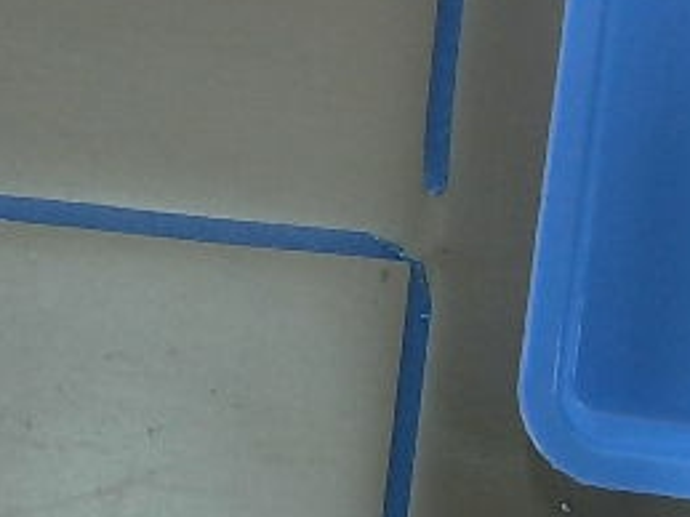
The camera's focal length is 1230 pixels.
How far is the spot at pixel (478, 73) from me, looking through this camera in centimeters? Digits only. 49.1
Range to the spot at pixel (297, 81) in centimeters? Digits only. 49.3
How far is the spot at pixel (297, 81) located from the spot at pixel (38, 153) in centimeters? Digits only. 10.8
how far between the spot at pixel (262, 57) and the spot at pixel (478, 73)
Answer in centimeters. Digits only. 8.6
